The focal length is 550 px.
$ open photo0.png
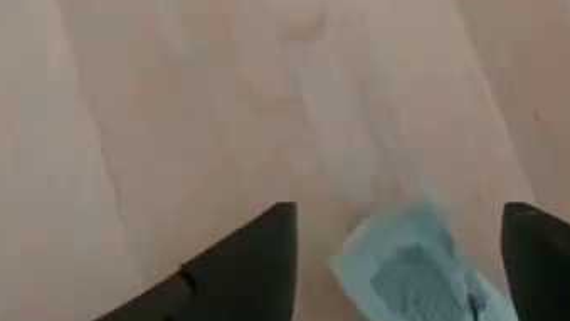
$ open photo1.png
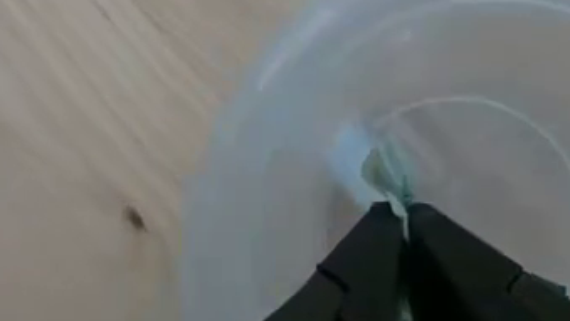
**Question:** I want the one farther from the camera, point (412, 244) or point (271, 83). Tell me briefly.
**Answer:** Of point (412, 244) and point (271, 83), the camera is farther from point (271, 83).

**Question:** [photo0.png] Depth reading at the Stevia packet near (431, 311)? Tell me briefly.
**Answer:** The camera sees the Stevia packet near (431, 311) at a depth of 12.4 cm.

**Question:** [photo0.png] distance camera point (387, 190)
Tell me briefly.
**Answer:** Point (387, 190) lies at roughly 13.0 cm from the camera.

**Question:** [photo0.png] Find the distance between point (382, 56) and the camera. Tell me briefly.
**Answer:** The distance from the camera to point (382, 56) is 13.5 cm.

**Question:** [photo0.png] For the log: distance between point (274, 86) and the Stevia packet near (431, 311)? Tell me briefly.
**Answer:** The distance from point (274, 86) to the Stevia packet near (431, 311) is 6.5 cm.

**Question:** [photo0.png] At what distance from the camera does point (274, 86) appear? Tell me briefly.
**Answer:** From the lens, point (274, 86) is about 13.4 cm away.

